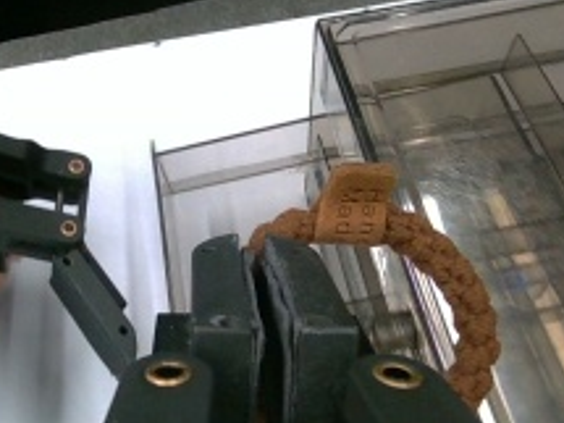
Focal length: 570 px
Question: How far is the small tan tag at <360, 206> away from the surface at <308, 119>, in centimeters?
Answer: ~14.1 cm

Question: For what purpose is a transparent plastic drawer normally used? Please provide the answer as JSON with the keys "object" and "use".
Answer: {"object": "transparent plastic drawer", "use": "storing and organizing small items while keeping them visible"}

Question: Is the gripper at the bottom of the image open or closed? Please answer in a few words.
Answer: Nearly closed, gripping a braided loop.

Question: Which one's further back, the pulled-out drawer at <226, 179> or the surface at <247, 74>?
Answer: The surface at <247, 74>

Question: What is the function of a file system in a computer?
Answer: A file system organizes how data is stored on and retrieved from a storage device.

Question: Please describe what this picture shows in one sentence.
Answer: A dark robotic gripper holds a brown braided loop with a tan tag in front of a transparent plastic container with an open drawer, on a white surface.

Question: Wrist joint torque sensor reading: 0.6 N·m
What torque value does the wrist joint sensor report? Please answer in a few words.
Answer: 0.6 N·m

